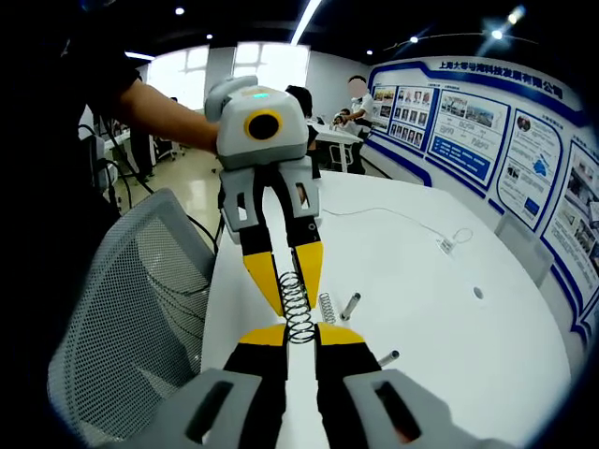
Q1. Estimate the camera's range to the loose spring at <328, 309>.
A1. approx. 28.1 cm

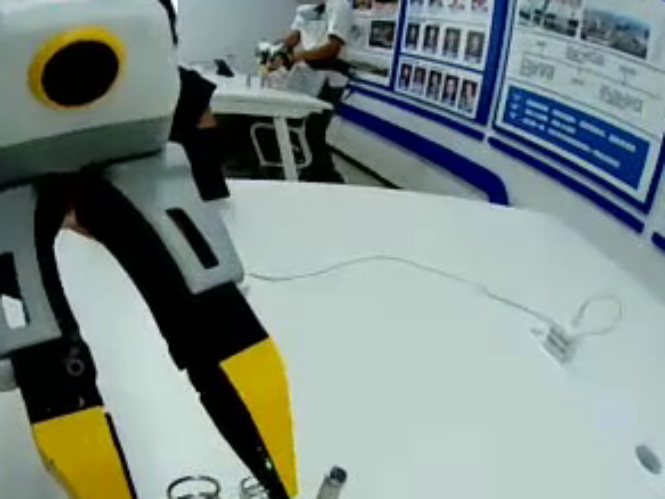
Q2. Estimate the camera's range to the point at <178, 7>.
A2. approx. 399.0 cm

